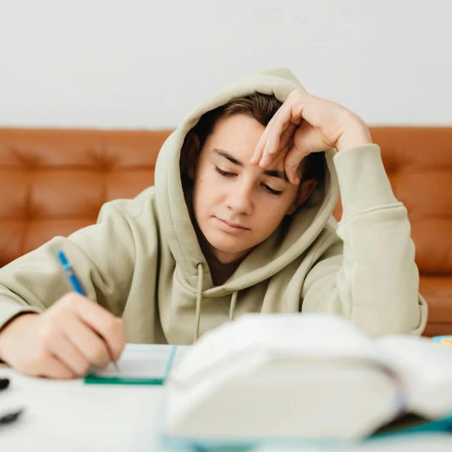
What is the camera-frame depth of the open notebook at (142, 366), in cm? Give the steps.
Edge pixels: (84, 380), (188, 347)
Real span across the view ≈ 12.0 cm
Span in the image = √((188 − 84)² + (380 − 347)²) = 109 px
Focal length ≈ 560 px
Distance from the camera = focal length × real span / span in the image = 560 × 12.0 / 109 = 61.7 cm
